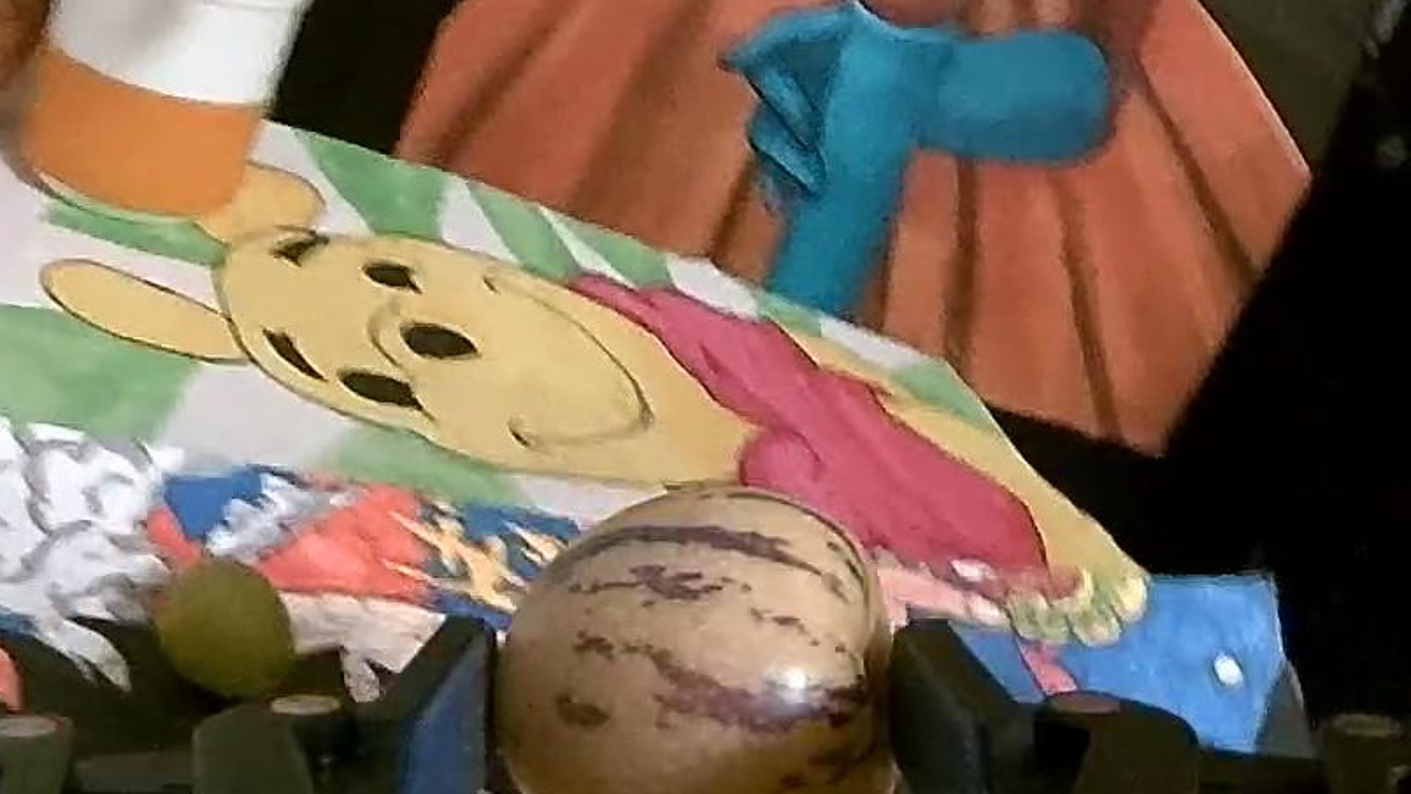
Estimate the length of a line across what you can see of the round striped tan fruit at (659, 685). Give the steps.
True span ≈ 4.3 cm
Edge pixels: (497, 693), (881, 676)
Span in pixels = √((881 − 497)² + (693 − 676)²) = 384 px
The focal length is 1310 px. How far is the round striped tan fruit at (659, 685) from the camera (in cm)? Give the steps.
Depth = focal length × true span ÷ span in pixels = 1310 × 4.3 ÷ 384 = 14.7 cm
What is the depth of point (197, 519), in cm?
26.3
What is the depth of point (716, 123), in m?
0.778
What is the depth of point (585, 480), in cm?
35.4
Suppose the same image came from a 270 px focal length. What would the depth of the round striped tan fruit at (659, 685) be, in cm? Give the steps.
Depth = focal length × true span ÷ span in pixels = 270 × 4.3 ÷ 384 = 3.0 cm
